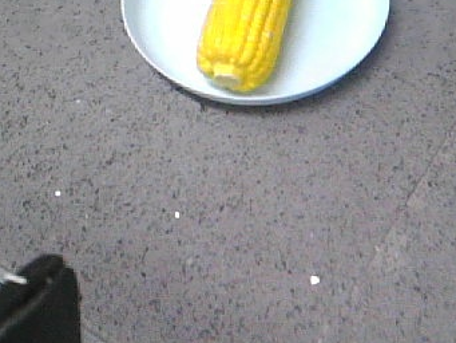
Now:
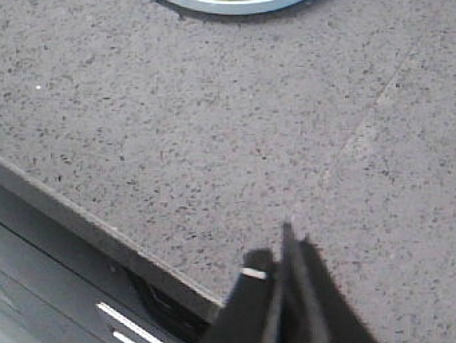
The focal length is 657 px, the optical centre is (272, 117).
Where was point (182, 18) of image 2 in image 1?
[204, 108]
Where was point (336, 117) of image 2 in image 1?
[364, 223]
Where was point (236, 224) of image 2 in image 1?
out of view
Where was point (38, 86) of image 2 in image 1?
[57, 192]
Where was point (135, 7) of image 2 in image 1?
[155, 97]
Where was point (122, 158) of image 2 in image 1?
[143, 274]
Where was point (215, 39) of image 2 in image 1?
[238, 132]
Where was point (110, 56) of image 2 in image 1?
[130, 155]
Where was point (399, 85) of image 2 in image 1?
[431, 183]
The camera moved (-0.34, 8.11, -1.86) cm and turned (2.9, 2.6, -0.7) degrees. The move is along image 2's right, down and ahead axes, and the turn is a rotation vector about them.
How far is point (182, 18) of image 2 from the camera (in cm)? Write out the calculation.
Match in image 1: (204, 108)
Lens distortion: small
Without the rotation = (204, 108) rotated by (-2.9, -2.6, 0.7) degrees = (174, 140)
Disparity in y = 140 - 18 = 122 px
Pixels from centre = 140 - 117 = 23 px
Depth = (focal length · move down - pixels from centre · move ahead) / disparity = (657 · 8.11 - 23 · (-1.86)) / 122 = (5328.27 - (-42.78)) / 122 = 5371.05 / 122 = 44.0 cm
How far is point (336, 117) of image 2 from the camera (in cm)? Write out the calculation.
Match in image 1: (364, 223)
Lens distortion: small
Without the rotation = (364, 223) rotated by (-2.9, -2.6, 0.7) degrees = (333, 258)
Disparity in y = 258 - 117 = 141 px
Pixels from centre = 258 - 117 = 141 px
Depth = (focal length · move down - pixels from centre · move ahead) / disparity = (657 · 8.11 - 141 · (-1.86)) / 141 = (5328.27 - (-262.26)) / 141 = 5590.53 / 141 = 39.6 cm
